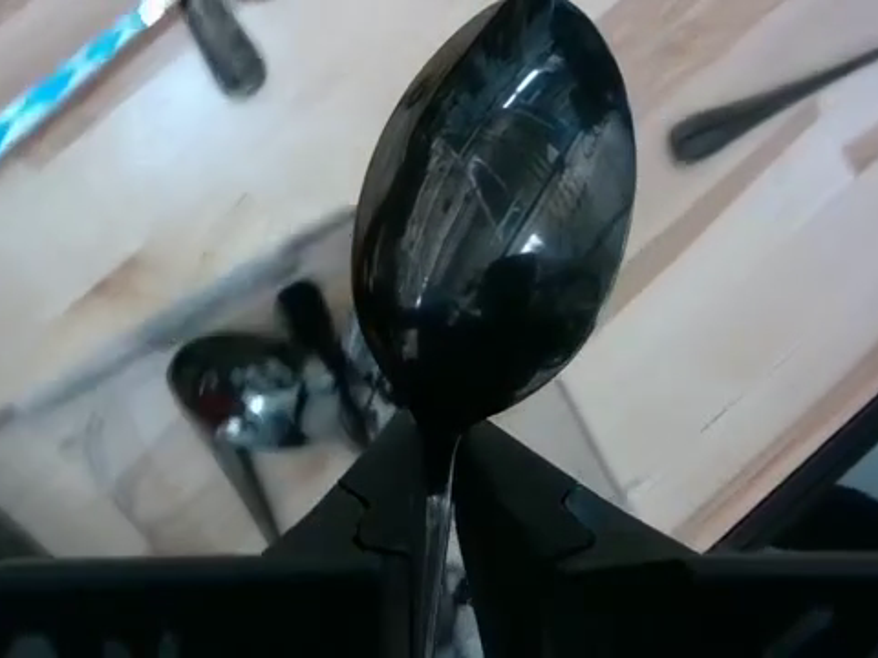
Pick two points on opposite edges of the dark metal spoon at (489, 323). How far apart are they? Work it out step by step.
Real size ≈ 3.8 cm
Edge pixels: (353, 263), (570, 359)
Apparent size = sqrt((570 - 353)^2 + (359 - 263)^2) = 237 px
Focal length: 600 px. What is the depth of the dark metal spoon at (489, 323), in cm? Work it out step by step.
Depth = focal length * real size / apparent size = 600 * 3.8 / 237 = 9.6 cm
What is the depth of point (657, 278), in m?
0.267
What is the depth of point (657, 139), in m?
0.258
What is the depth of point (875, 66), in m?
0.271
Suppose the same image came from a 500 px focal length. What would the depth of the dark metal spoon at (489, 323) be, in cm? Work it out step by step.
Depth = focal length * real size / apparent size = 500 * 3.8 / 237 = 8.0 cm
